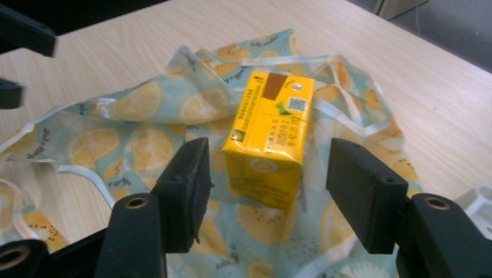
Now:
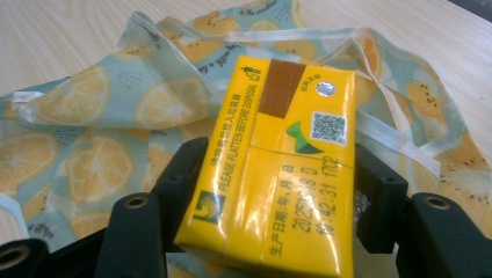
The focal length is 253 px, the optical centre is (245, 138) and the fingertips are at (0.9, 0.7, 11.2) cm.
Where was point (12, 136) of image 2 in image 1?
[88, 129]
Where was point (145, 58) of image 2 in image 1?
[185, 76]
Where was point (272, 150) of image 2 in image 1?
[268, 113]
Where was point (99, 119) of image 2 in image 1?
[154, 116]
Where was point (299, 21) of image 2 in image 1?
[295, 50]
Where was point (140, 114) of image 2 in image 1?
[182, 113]
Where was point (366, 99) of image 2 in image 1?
[334, 98]
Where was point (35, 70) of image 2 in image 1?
[100, 85]
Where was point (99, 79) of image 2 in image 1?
[155, 90]
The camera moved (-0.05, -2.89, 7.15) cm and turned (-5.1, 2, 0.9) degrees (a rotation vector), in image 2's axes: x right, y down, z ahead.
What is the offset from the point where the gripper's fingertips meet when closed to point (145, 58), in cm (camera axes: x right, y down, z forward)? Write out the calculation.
Same point in image 1: (185, 76)
Lens distortion: small
Without the rotation = (185, 76) rotated by (5.1, -2, -0.9) degrees = (173, 52)
Parallax in x = 173 - 145 = 28 px
Pixels from centre = 173 - 245 = -72 px
Depth = (focal length * move right - pixels from centre * move ahead) / parallax = (253 * (-0.05) - (-72) * 7.15) / 28 = (-12.65 - (-514.8)) / 28 = 502.15 / 28 = 17.9 cm
Right of the camera = (x - centre x) * depth / focal length = (145 - 245) * 17.9 / 253 = -7.1 cm
Down from the camera = (y - centre y) * depth / focal length = (58 - 138) * 17.9 / 253 = -5.7 cm
From the fingertips = (right, down, depth) - fingertips = (-7.1, -5.7, 17.9) - (0.9, 0.7, 11.2) = (-8.0, -6.4, 6.7) cm
Between the fingers? no
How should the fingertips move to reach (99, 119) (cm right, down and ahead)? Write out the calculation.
Same point in image 1: (154, 116)
Lens distortion: small
Without the rotation = (154, 116) rotated by (5.1, -2, -0.9) degrees = (142, 94)
Parallax in x = 142 - 99 = 43 px
Pixels from centre = 142 - 245 = -103 px
Depth = (focal length * move right - pixels from centre * move ahead) / parallax = (253 * (-0.05) - (-103) * 7.15) / 43 = (-12.65 - (-736.45)) / 43 = 723.8 / 43 = 16.8 cm
Right of the camera = (x - centre x) * depth / focal length = (99 - 245) * 16.8 / 253 = -9.7 cm
Down from the camera = (y - centre y) * depth / focal length = (119 - 138) * 16.8 / 253 = -1.3 cm
From the fingertips = (right, down, depth) - fingertips = (-9.7, -1.3, 16.8) - (0.9, 0.7, 11.2) = (-10.6, -2.0, 5.6) cm
Between the fingers? no
